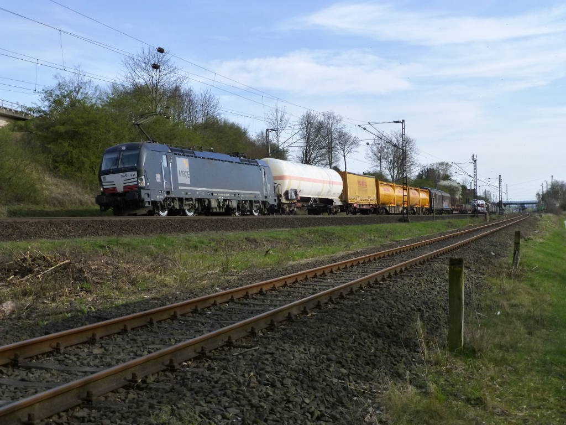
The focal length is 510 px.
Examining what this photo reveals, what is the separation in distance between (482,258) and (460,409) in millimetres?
12644

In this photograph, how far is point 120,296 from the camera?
9.40 meters

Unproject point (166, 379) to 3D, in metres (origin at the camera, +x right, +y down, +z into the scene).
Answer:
(-1.05, 1.50, 4.55)

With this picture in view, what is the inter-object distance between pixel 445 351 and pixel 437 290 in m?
4.31

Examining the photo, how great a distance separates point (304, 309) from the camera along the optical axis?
7.59 m

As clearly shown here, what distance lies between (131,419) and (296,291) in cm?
577

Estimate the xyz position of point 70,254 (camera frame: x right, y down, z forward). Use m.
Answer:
(-4.50, 0.88, 10.77)

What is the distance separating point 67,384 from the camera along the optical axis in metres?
3.88

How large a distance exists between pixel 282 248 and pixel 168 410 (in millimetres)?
14153

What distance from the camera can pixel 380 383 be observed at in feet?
16.1

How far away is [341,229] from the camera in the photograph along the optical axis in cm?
2470

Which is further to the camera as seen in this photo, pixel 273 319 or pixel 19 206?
pixel 19 206

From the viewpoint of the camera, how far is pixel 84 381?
13.1 feet

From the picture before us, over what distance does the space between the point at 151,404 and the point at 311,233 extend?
1799 centimetres

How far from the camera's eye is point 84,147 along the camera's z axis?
32594mm

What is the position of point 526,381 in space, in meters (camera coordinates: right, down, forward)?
(2.55, 1.77, 5.33)

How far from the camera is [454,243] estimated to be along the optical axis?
21.1 meters

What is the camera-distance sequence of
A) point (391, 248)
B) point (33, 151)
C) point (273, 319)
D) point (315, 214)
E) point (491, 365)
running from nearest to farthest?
point (491, 365) < point (273, 319) < point (391, 248) < point (33, 151) < point (315, 214)

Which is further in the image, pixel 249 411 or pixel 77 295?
pixel 77 295

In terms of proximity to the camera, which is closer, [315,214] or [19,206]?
[19,206]

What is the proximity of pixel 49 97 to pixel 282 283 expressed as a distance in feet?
91.8

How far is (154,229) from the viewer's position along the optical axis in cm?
1680

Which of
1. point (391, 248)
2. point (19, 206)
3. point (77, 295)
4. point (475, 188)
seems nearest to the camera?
point (77, 295)
